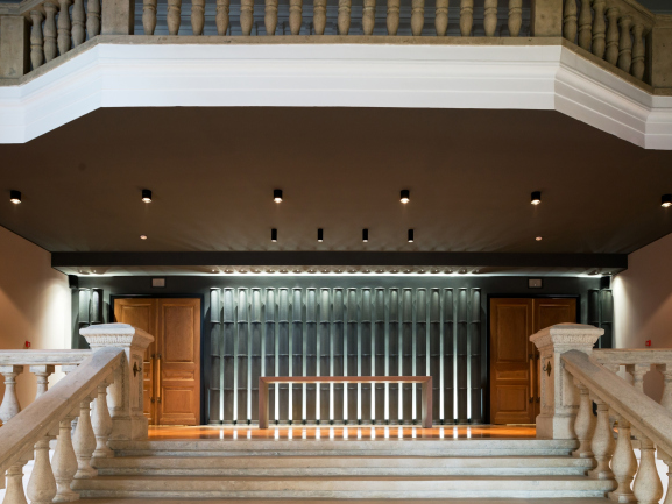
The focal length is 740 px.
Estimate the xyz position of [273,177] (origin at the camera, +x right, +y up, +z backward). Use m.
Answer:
(-0.59, 0.70, -7.00)

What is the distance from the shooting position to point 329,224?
913 cm

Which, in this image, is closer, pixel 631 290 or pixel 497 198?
pixel 497 198

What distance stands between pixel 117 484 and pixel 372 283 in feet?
26.5

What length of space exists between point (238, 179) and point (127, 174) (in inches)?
39.9

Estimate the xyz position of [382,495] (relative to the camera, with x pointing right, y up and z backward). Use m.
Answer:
(0.29, -1.50, -4.58)

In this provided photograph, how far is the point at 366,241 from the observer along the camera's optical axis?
33.3 feet

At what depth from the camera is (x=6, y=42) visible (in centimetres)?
579

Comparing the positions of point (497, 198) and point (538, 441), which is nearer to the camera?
point (538, 441)

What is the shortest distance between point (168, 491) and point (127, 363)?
1146 millimetres

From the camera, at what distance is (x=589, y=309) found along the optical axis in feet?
40.1

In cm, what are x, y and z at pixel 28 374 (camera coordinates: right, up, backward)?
(-415, -165, -1003)

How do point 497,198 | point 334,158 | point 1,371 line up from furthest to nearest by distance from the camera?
point 497,198 → point 334,158 → point 1,371

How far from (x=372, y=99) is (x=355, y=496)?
267 cm

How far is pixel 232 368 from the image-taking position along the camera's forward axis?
12.3 meters

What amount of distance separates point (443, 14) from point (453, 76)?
1.57 ft

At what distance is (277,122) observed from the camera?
5542mm

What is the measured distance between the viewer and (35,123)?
570cm

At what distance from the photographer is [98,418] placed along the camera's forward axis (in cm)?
515

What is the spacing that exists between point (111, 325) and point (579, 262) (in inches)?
307

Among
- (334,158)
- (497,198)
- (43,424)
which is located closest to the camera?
(43,424)

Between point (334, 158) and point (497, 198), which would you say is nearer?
point (334, 158)

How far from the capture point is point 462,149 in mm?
6135
